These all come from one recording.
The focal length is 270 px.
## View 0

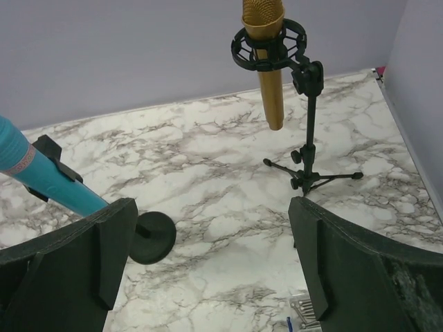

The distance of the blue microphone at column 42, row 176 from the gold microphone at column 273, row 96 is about 31.0 cm.
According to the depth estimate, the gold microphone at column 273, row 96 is 40.3 cm from the camera.
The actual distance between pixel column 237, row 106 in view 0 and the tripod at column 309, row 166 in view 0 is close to 32.8 cm.
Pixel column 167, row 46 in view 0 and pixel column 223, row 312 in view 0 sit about 57.6 cm from each other.
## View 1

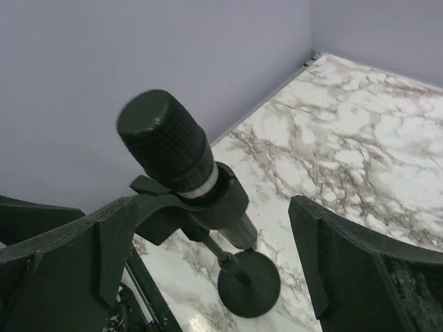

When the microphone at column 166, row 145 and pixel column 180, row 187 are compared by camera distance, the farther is pixel column 180, row 187.
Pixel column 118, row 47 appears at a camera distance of 47.1 cm.
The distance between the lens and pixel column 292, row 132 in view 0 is 63.2 cm.
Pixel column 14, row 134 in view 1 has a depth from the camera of 44.3 cm.
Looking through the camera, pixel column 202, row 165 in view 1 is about 16.9 cm away.
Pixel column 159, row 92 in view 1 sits 15.0 cm from the camera.
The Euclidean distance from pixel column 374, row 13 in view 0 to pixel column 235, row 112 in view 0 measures 37.0 cm.
